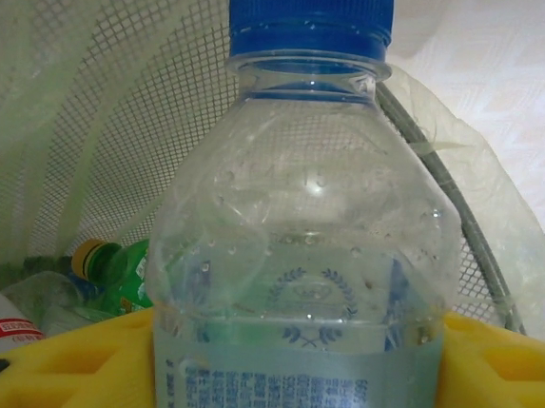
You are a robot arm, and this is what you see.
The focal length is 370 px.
If the green bottle at x=113, y=266 were stacked directly on top of the blue cap at x=340, y=17, which way would the green bottle at x=113, y=266 have to shift sideways in the image: left or right?
1) right 2) left
Answer: 1) right
If objects in the photo were listed from top to bottom, which of the blue cap at x=340, y=17 or the green bottle at x=113, y=266 would come later?
1) the green bottle 2) the blue cap
Answer: 1) the green bottle
Panning which way, right or left, would be a mistake if you want the green bottle at x=113, y=266 centred in the shot?
1) left 2) right
Answer: 2) right
